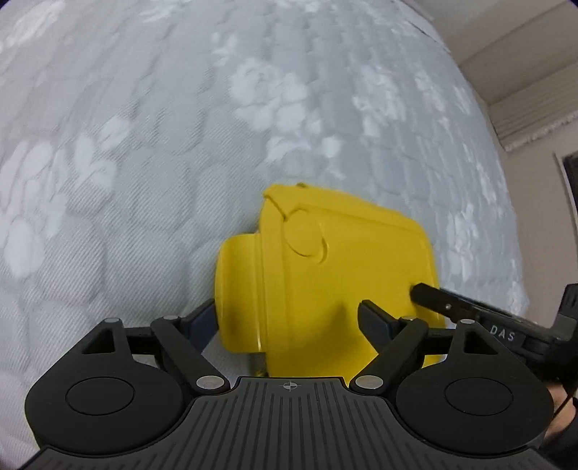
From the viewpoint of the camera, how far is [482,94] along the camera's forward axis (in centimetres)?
121.6

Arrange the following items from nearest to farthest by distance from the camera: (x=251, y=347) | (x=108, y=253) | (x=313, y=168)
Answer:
1. (x=251, y=347)
2. (x=108, y=253)
3. (x=313, y=168)

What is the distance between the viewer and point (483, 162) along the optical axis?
60.6cm

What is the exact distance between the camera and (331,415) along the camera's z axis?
0.049m

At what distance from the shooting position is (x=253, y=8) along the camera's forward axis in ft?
1.118

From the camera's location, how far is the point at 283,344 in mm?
150

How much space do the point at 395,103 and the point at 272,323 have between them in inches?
18.30

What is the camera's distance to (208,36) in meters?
0.285

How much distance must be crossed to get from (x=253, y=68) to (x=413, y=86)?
0.410 m

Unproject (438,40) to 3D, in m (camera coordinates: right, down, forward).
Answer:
(0.691, -0.876, 0.826)

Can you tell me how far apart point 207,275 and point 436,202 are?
0.385 meters

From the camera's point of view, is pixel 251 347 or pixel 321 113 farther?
pixel 321 113

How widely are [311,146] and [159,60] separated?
21.7 centimetres

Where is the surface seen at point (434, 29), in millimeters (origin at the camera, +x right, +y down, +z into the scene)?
(733, -1011, 877)

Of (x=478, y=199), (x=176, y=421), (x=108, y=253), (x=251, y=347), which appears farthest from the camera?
(x=478, y=199)

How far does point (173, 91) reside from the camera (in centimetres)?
24.6

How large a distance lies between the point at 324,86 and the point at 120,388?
409 millimetres

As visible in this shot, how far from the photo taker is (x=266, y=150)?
0.281 metres

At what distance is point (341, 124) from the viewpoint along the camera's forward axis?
34.6cm

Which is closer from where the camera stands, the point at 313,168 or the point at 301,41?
the point at 313,168

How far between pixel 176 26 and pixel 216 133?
199 mm

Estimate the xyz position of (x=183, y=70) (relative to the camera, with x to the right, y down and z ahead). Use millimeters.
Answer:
(-119, -192, 257)

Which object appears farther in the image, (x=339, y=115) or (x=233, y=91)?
(x=339, y=115)
